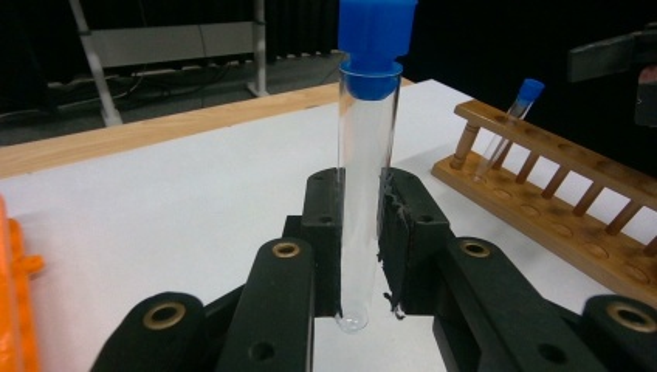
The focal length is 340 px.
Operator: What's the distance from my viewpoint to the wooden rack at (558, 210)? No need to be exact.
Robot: 33 cm
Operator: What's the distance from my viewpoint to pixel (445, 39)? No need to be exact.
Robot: 114 cm
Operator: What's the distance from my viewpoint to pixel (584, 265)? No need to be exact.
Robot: 29 cm
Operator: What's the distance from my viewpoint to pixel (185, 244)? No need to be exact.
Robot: 27 cm
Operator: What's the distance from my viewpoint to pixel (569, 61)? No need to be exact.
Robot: 26 cm
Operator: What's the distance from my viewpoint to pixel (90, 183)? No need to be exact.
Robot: 31 cm
